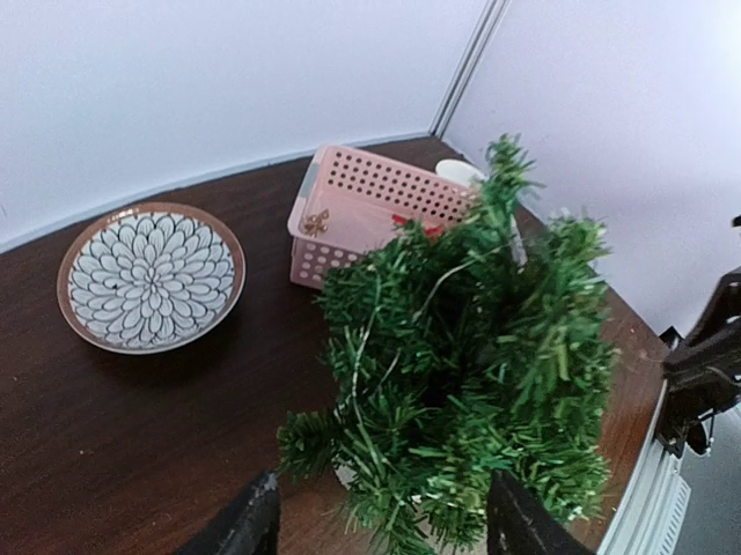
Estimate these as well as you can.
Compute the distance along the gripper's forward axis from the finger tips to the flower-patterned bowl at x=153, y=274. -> 0.286 metres
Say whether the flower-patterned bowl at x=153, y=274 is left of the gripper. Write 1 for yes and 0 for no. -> 1
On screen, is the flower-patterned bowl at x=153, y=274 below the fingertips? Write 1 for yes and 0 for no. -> 0
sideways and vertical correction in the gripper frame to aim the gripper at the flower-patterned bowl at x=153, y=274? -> left 0.254 metres, down 0.054 metres
